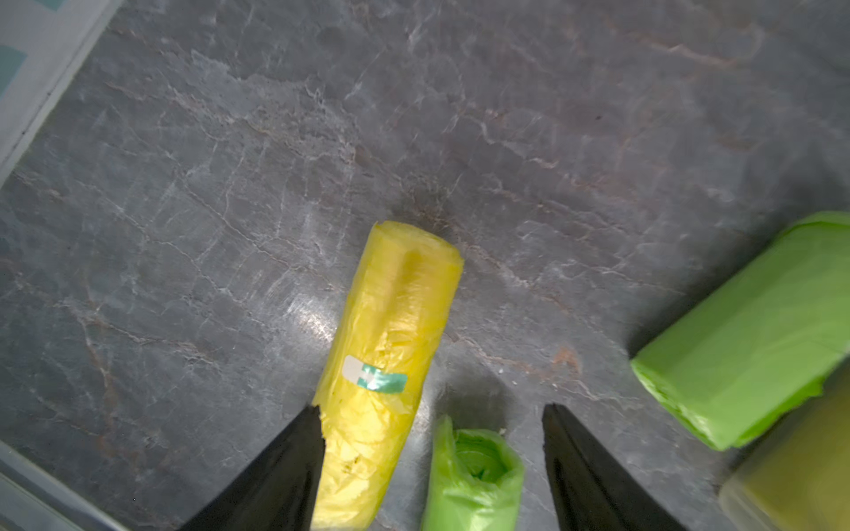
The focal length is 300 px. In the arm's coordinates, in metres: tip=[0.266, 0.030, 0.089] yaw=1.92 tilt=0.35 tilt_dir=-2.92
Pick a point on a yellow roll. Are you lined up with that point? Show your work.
Yellow roll: at (411, 266)
Spot straight below the gripper: (424, 364)
Gap right in the picture ≈ -0.005 m
Gap up in the picture ≈ 0.043 m
Picture right, in the arm's axes = (cos(yaw), sin(yaw)) = (cos(1.92), sin(1.92)) = (-0.342, 0.940)
Picture up, in the arm's axes = (-sin(yaw), cos(yaw)) = (-0.940, -0.342)
Move = gap right × picture right + gap up × picture up = -0.005 × (-0.342, 0.940) + 0.043 × (-0.940, -0.342) = (-0.039, -0.019) m
New position = tip + move = (0.266, 0.030) + (-0.039, -0.019) = (0.227, 0.011) m
Length of the move = √((-0.039)² + (-0.019)²) = 0.043 m
Lined up (within 0.02 m)? 0.043 ≥ 0.02, so no
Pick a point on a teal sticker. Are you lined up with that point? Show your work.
Teal sticker: at (364, 375)
Spot straight below the gripper: (424, 364)
Gap right in the picture ≈ -0.026 m
Gap up in the picture ≈ -0.001 m
Picture right, in the arm's axes = (cos(yaw), sin(yaw)) = (cos(1.92), sin(1.92)) = (-0.342, 0.940)
Picture up, in the arm's axes = (-sin(yaw), cos(yaw)) = (-0.940, -0.342)
Move = gap right × picture right + gap up × picture up = -0.026 × (-0.342, 0.940) + (-0.001) × (-0.940, -0.342) = (0.010, -0.024) m
New position = tip + move = (0.266, 0.030) + (0.010, -0.024) = (0.276, 0.006) m
Length of the move = √(0.010² + (-0.024)²) = 0.026 m
Lined up (within 0.02 m)? 0.026 ≥ 0.02, so no
